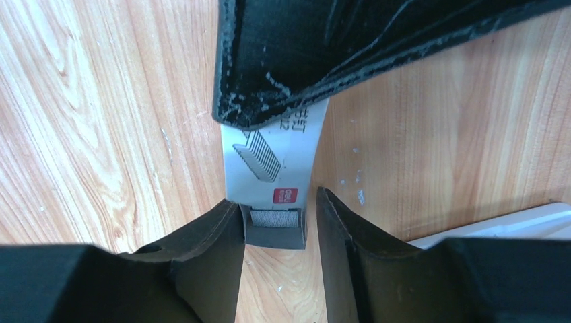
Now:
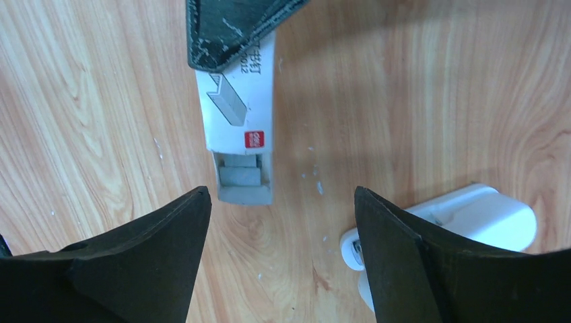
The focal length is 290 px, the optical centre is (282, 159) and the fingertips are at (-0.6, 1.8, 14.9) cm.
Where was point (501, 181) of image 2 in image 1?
out of view
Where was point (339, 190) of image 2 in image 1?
[383, 200]
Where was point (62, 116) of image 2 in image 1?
[47, 96]
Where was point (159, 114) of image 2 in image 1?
[169, 98]
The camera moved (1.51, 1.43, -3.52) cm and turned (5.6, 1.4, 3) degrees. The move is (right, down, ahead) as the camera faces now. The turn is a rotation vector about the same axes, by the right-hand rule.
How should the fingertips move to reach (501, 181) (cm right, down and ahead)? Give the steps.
Same point in image 1: out of view, so can't triangulate
Estimated depth: about 18.8 cm
Right of the camera: about 14.4 cm
Down from the camera: about 1.4 cm
Offset = (right, down, depth) - fingertips = (14.4, 1.4, 18.8) - (-0.6, 1.8, 14.9) = (15.0, -0.4, 3.9) cm
Is that point where the fingertips would close? no
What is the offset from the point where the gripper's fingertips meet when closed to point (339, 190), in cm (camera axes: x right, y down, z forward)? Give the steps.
Same point in image 1: (383, 200)
Lens distortion: small
Corrected for the turn = (383, 200) rotated by (-5.6, -1.4, -3) degrees = (380, 224)
Shift in x = 380 - 339 = 41 px
Pixels from centre = 380 - 282 = 98 px
Depth = (focal length * move right - pixels from centre * move ahead) / shift = (290 * 1.51 - 98 * (-3.52)) / 41 = (437.9 - (-344.96)) / 41 = 782.86 / 41 = 19.1 cm
Right of the camera = (x - centre x) * depth / focal length = (339 - 282) * 19.1 / 290 = 3.8 cm
Down from the camera = (y - centre y) * depth / focal length = (190 - 159) * 19.1 / 290 = 2.0 cm
Offset = (right, down, depth) - fingertips = (3.8, 2.0, 19.1) - (-0.6, 1.8, 14.9) = (4.4, 0.2, 4.2) cm
Is that point where the fingertips would close? no
